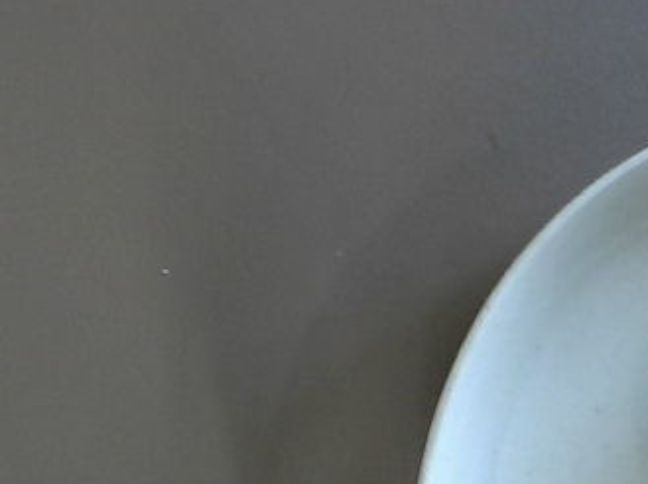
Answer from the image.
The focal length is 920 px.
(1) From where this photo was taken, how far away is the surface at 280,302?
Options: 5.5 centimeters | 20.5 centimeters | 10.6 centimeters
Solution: 20.5 centimeters
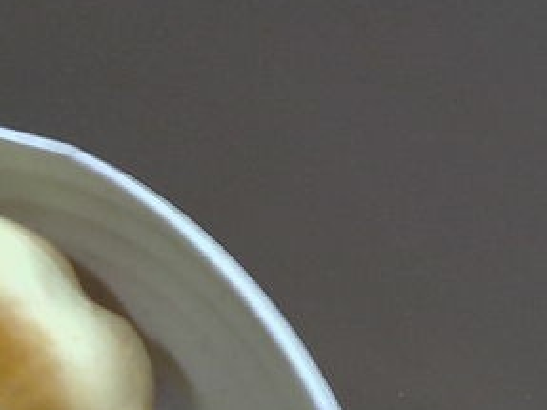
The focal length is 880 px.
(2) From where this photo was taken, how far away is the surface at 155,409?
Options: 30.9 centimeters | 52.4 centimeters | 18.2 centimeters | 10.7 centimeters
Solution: 18.2 centimeters
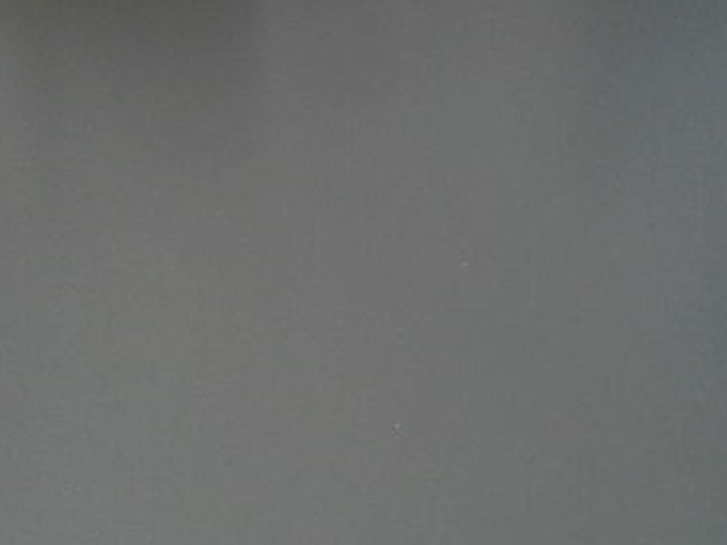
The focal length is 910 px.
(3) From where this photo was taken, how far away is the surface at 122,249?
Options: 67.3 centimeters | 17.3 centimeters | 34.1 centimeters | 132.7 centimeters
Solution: 34.1 centimeters
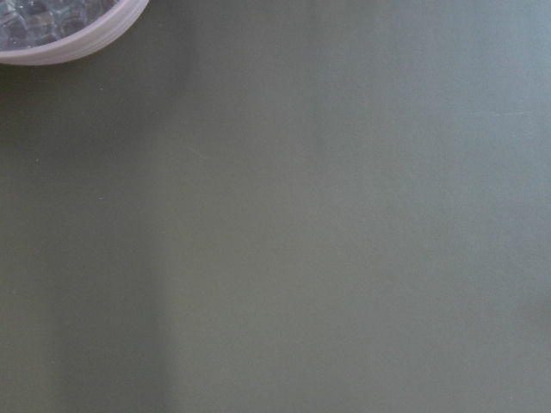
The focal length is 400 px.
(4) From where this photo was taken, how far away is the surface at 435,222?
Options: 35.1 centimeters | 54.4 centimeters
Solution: 35.1 centimeters
